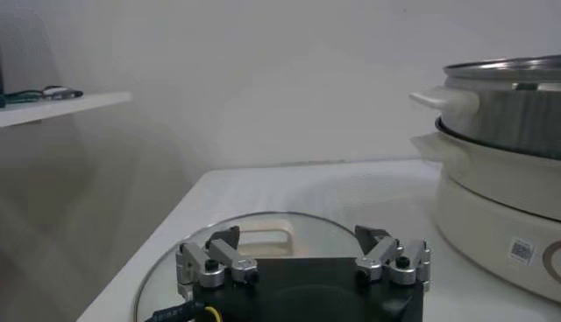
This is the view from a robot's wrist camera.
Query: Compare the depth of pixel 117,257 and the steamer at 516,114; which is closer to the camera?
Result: The steamer at 516,114 is in front.
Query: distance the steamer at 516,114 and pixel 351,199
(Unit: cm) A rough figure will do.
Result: Looks like 30 cm.
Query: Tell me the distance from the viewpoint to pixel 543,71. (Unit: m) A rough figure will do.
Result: About 0.23 m.
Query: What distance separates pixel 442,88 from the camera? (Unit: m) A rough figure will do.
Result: Pixel 442,88 sits about 0.33 m away.
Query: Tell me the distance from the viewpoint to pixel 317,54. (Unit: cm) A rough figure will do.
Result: Looks like 62 cm.
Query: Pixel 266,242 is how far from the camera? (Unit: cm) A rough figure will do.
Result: Maybe 33 cm.
